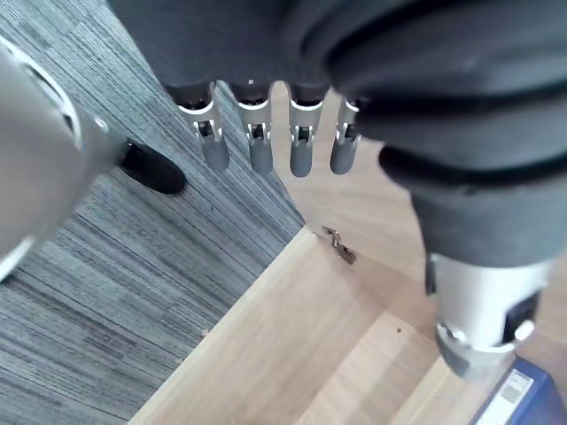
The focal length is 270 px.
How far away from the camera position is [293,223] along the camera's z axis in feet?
2.287

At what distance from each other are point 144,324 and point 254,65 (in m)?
0.665

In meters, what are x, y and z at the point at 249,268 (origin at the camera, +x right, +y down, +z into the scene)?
(-0.105, 0.121, 0.669)

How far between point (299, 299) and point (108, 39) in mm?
646

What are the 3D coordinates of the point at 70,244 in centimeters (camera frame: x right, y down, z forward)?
(-41.4, 4.6, 50.6)

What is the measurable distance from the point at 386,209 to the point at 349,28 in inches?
12.06

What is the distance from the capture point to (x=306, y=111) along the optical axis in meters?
0.134

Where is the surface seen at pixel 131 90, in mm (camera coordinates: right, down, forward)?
(-299, -241, 505)

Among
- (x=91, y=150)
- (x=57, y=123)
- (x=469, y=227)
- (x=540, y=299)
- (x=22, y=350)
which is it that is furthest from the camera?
(x=22, y=350)

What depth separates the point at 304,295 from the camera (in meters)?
0.664

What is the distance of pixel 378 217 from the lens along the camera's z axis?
1.183ft

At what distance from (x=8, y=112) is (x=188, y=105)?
8.1cm

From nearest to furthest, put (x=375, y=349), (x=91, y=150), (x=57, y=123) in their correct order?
(x=57, y=123) → (x=91, y=150) → (x=375, y=349)

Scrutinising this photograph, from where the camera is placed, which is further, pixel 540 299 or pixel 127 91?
pixel 127 91

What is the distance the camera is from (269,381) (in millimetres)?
668

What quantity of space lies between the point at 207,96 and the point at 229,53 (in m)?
0.057

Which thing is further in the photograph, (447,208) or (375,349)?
(375,349)

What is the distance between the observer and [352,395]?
688 millimetres

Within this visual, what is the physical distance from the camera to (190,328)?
2.082 feet

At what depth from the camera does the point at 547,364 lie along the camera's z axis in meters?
0.290

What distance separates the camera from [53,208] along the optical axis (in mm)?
155

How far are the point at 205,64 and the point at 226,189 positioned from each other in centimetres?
55.9

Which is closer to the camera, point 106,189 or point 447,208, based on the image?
point 447,208
